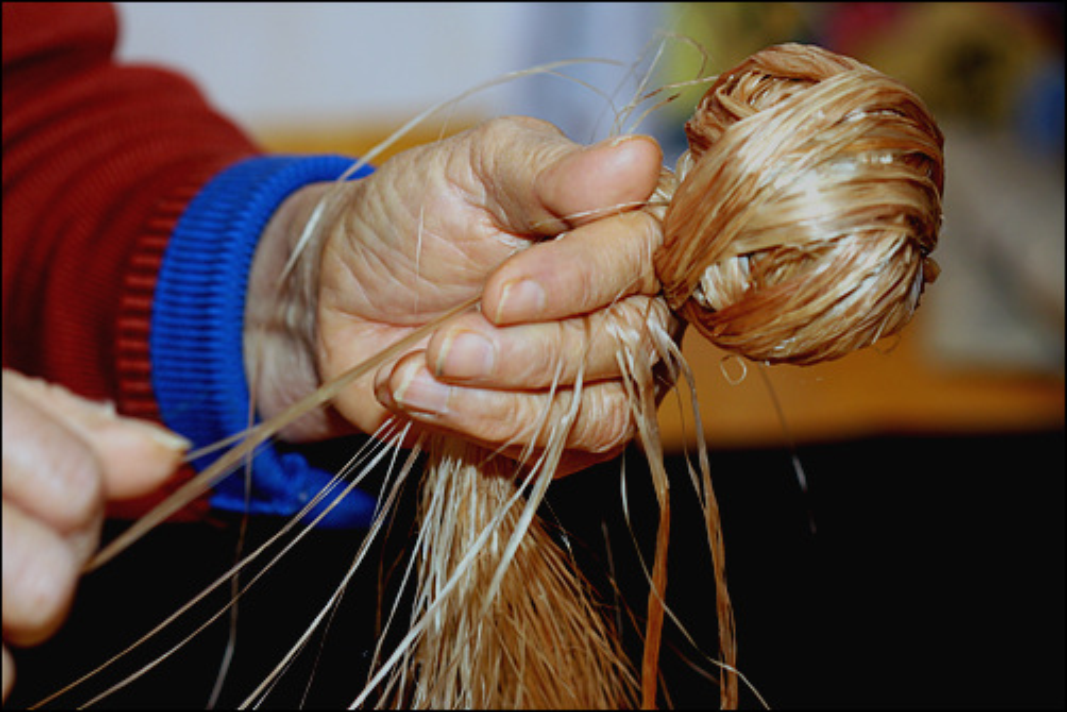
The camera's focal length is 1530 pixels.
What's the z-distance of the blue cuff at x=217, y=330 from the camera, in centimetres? 43.1
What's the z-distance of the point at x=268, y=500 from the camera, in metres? 0.449
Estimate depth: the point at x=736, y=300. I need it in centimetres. 32.7
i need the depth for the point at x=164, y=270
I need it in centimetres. 44.1
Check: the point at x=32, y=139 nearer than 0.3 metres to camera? No.
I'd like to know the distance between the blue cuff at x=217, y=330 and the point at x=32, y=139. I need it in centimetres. 9.0
